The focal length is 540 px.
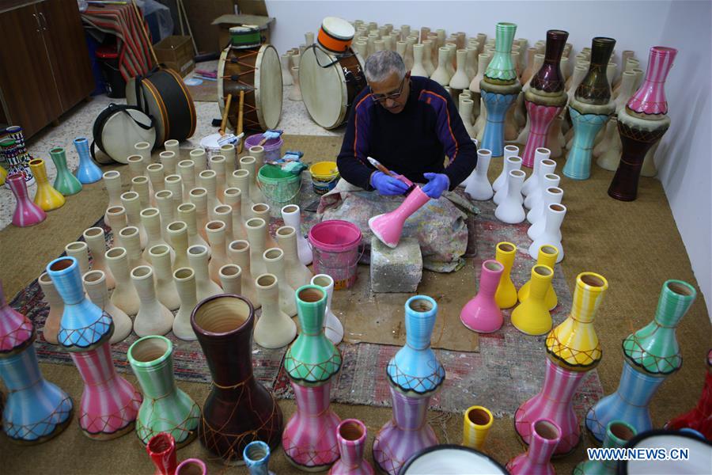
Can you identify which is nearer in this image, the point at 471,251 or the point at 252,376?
the point at 252,376

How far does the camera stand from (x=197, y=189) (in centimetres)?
274

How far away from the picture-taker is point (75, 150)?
13.6 feet

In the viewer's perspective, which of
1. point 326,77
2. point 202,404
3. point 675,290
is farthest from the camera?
point 326,77

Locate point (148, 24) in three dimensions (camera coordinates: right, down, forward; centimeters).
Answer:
(-214, -219, 559)

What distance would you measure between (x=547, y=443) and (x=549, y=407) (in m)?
0.30

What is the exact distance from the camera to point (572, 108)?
11.8 feet

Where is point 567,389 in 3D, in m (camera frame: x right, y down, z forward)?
(0.65, 0.46, 1.66)

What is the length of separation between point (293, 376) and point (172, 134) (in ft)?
9.71

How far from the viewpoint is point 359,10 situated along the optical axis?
17.8ft

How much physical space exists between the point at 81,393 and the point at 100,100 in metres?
3.92

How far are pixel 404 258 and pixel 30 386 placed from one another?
1.51 meters

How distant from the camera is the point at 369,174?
2.63 metres

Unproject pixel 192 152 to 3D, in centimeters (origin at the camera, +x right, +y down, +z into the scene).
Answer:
(-94, -49, 311)

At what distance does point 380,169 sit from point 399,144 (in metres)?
0.22

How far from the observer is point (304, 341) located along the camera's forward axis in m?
1.57

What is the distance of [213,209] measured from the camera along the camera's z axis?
285cm

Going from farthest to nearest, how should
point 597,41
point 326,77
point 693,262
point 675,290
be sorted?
point 326,77, point 597,41, point 693,262, point 675,290

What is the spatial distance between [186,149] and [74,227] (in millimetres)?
1239

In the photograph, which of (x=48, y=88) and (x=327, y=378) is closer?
(x=327, y=378)

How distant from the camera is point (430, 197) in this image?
8.11ft

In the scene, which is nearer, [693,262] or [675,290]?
[675,290]

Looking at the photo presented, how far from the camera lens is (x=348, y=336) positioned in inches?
89.4
